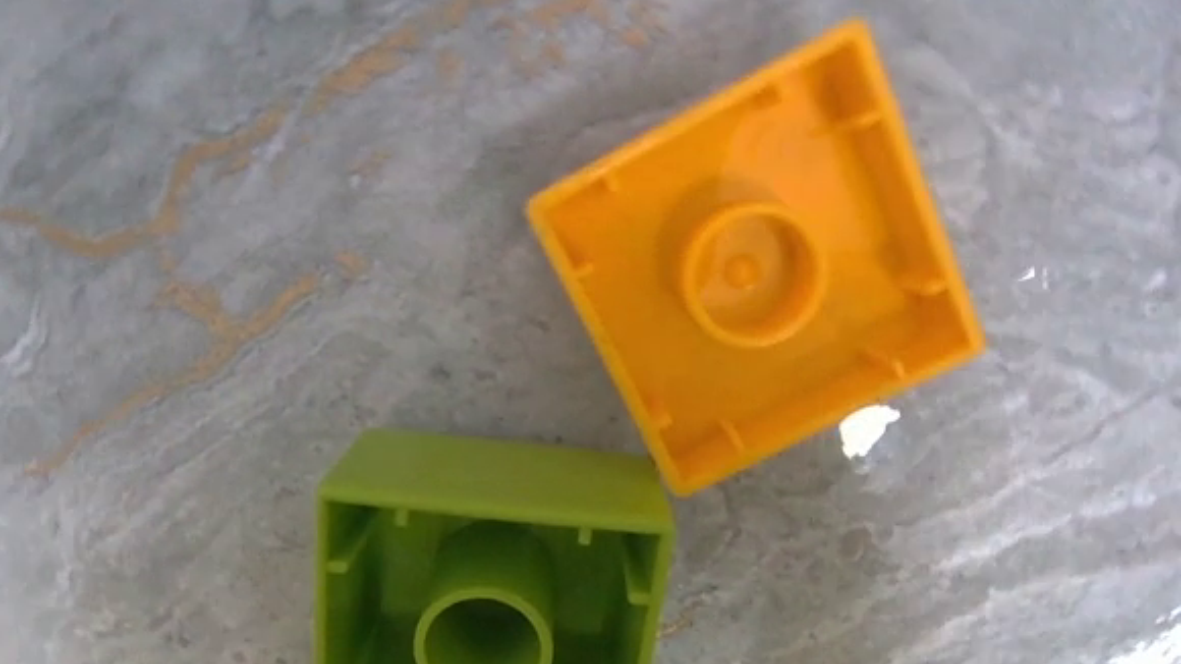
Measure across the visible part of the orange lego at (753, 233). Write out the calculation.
Actual size ≈ 3.1 cm
Endpoints: (691, 109), (844, 415)
Size in the image = √((844 - 691)² + (415 - 109)²) = 342 px
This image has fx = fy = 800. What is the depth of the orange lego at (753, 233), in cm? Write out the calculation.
Distance from the camera = focal length · actual size / size in the image = 800 · 3.1 / 342 = 7.3 cm
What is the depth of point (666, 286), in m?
0.076
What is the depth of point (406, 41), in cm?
7.8
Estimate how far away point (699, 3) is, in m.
0.077
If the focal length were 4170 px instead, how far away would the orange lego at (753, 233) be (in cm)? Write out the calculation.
Distance from the camera = focal length · actual size / size in the image = 4170 · 3.1 / 342 = 37.8 cm
